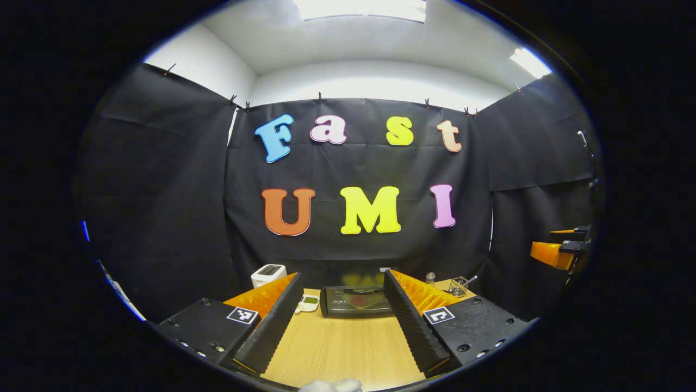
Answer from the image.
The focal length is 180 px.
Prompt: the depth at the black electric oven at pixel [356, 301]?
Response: 50.6 cm

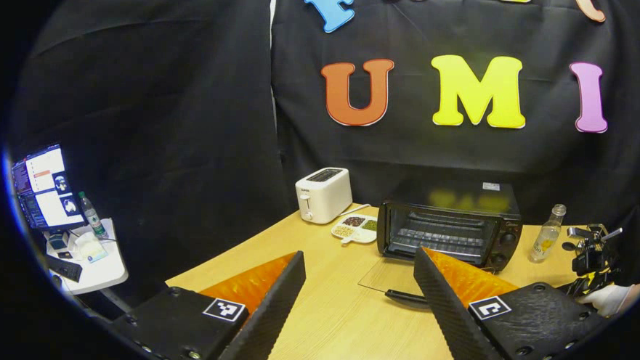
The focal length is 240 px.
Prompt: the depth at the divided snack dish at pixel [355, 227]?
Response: 66.5 cm

